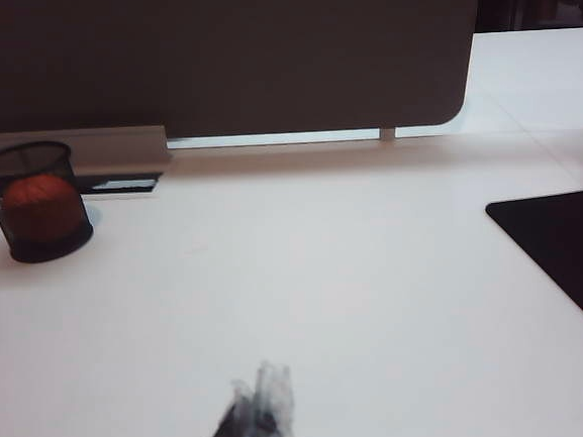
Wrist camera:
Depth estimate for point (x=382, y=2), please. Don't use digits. fifty-seven centimetres
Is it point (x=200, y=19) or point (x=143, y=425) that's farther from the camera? point (x=200, y=19)
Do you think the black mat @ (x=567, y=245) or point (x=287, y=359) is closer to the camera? point (x=287, y=359)
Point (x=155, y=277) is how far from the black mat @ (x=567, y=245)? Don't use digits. thirty-nine centimetres
